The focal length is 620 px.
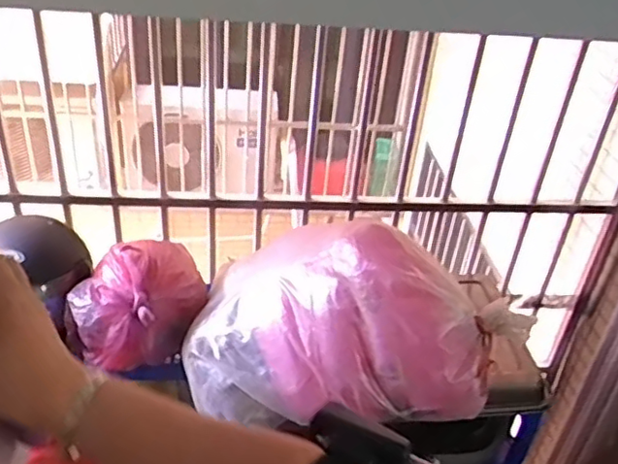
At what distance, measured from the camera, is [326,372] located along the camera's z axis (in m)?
1.086

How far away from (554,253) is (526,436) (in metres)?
0.554

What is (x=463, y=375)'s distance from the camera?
1037 millimetres

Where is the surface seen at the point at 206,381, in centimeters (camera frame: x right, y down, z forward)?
(-19.0, 27.7, 115.2)

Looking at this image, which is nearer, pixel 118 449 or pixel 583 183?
pixel 118 449

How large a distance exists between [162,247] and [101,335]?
211 mm

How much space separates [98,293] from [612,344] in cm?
122.2

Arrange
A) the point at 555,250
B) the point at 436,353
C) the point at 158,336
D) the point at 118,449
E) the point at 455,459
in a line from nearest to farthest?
the point at 118,449 → the point at 436,353 → the point at 158,336 → the point at 455,459 → the point at 555,250

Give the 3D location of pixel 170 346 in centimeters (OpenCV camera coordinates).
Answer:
(-27.9, 22.9, 125.4)

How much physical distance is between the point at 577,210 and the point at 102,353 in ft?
3.583

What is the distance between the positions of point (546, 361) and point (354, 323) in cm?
97.5

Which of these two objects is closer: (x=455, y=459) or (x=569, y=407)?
(x=455, y=459)

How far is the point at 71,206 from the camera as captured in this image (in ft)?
4.690

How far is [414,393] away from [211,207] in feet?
2.109

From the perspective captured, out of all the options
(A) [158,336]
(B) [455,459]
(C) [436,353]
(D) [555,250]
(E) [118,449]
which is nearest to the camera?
(E) [118,449]

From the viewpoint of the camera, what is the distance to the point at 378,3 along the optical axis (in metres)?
0.564

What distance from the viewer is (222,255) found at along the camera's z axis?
1496 millimetres

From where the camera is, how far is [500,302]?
3.438 ft

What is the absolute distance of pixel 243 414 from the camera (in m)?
1.157

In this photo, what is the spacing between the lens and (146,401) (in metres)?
0.401

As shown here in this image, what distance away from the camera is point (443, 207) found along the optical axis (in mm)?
1519

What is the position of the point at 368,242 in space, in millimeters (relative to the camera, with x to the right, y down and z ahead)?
(101, 17, 1065)

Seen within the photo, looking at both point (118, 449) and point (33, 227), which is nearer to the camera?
point (118, 449)
